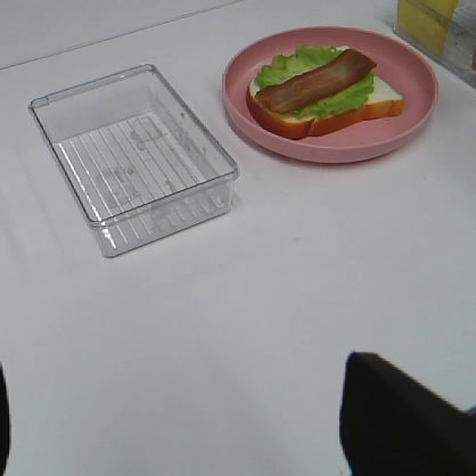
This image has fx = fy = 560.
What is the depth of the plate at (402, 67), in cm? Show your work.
Real span ~ 20.6 cm
Opposite edges: (223, 94), (437, 94)
Apparent span = 437 - 223 = 214 px
Depth = focal length * real span / apparent span = 560 * 20.6 / 214 = 53.9 cm
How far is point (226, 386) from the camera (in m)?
0.390
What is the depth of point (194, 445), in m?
0.364
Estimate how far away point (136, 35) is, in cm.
71.2
